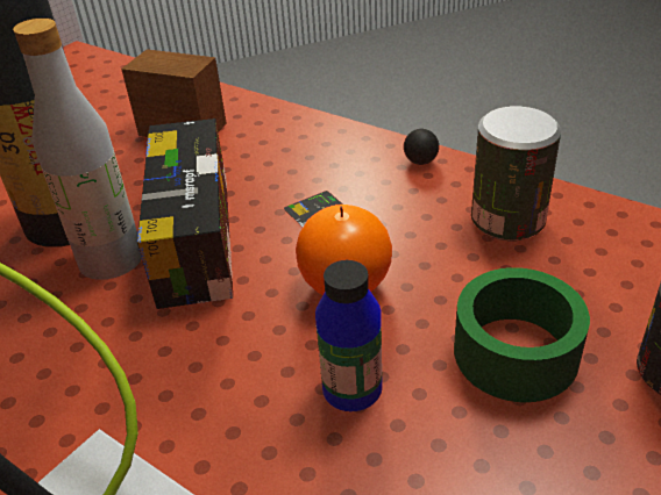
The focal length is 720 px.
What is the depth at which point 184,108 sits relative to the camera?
32.53 inches

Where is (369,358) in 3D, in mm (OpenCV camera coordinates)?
(28, 79, 509)

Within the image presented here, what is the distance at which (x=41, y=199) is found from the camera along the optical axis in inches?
26.77

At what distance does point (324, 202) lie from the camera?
74.8 centimetres

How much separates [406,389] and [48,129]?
350 millimetres

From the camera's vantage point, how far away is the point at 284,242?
2.303ft

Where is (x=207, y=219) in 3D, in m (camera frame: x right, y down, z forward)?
(-0.103, -0.024, 0.609)

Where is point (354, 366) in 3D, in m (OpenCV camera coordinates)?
(0.017, 0.084, 0.508)

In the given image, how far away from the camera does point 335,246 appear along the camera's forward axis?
1.918 ft

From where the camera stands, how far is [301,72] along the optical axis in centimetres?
285.6

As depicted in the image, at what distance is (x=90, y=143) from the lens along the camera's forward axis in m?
0.594

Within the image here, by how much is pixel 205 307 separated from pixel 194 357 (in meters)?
0.058

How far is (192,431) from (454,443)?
19.2cm

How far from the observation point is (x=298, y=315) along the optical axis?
0.623m

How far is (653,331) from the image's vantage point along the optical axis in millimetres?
514
